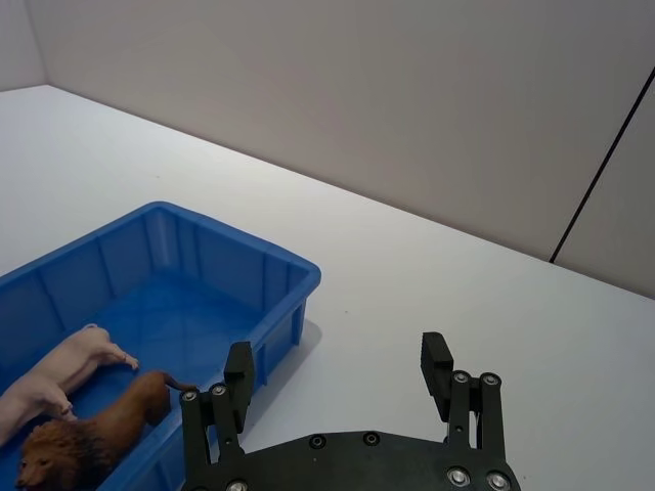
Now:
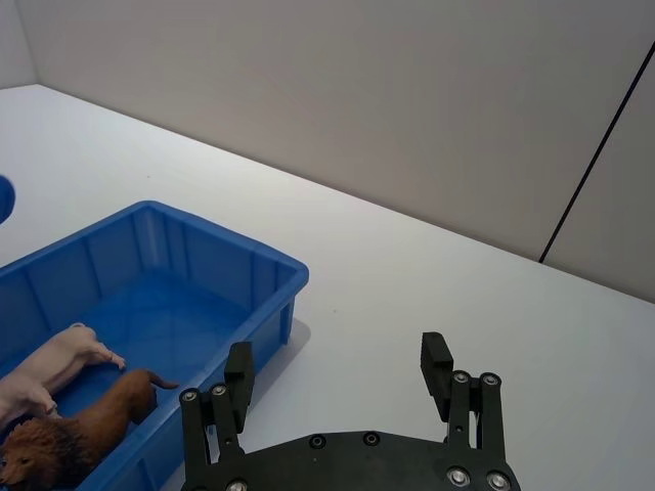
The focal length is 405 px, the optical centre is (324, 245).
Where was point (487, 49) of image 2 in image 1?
[498, 48]
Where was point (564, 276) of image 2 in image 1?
[575, 277]
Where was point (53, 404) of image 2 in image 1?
[69, 405]
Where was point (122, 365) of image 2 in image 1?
[135, 366]
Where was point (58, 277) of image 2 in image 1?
[72, 278]
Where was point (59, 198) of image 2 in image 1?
[70, 199]
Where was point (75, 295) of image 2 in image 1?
[88, 296]
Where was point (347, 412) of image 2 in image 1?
[359, 414]
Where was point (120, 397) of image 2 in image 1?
[136, 399]
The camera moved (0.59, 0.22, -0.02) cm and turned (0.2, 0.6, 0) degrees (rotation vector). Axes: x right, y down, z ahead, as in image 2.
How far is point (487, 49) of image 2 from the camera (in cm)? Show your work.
In image 1: (498, 48)
Lens distortion: small
Without the rotation = (498, 48) rotated by (-0.2, -0.6, 0) degrees = (493, 51)
Disparity in x = 493 − 487 = 6 px, too small to triangulate
Depth ≈ 41.7 cm
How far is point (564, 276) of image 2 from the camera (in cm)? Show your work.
In image 1: (575, 277)
Lens distortion: small
Without the rotation = (575, 277) rotated by (-0.2, -0.6, 0) degrees = (569, 278)
Disparity in x = 569 − 564 = 5 px, too small to triangulate
Depth ≈ 46.4 cm
